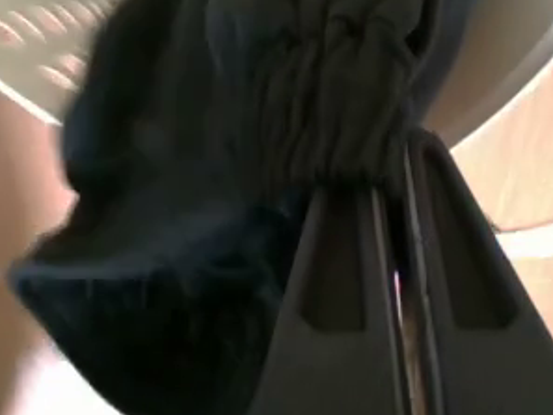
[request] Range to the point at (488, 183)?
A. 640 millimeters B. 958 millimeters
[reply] A. 640 millimeters
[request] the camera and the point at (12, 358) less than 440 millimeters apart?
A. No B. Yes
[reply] A. No
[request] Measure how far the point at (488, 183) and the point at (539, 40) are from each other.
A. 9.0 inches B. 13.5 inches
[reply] B. 13.5 inches
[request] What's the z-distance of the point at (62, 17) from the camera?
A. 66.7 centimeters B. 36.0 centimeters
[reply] B. 36.0 centimeters
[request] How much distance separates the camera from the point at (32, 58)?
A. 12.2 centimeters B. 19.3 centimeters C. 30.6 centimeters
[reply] C. 30.6 centimeters
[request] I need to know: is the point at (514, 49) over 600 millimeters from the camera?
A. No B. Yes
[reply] A. No
